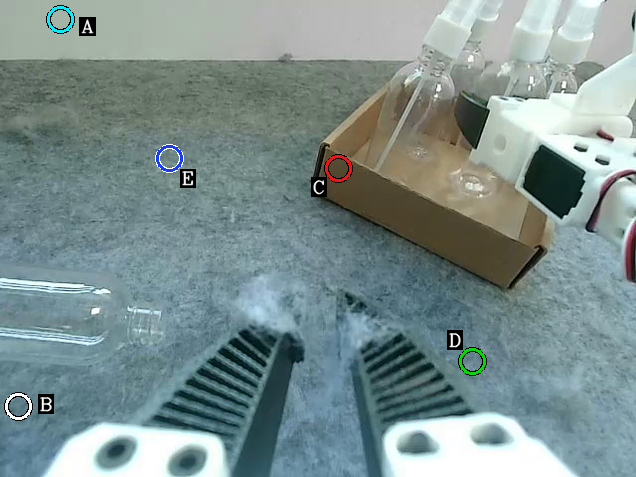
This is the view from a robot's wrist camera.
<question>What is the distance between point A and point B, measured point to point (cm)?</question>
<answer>32.5 cm</answer>
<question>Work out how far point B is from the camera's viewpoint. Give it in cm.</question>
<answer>18.6 cm</answer>
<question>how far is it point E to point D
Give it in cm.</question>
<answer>23.8 cm</answer>
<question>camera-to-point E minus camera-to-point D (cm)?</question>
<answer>7.4 cm</answer>
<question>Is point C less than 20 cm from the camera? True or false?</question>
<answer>false</answer>
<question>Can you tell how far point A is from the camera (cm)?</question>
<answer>37.1 cm</answer>
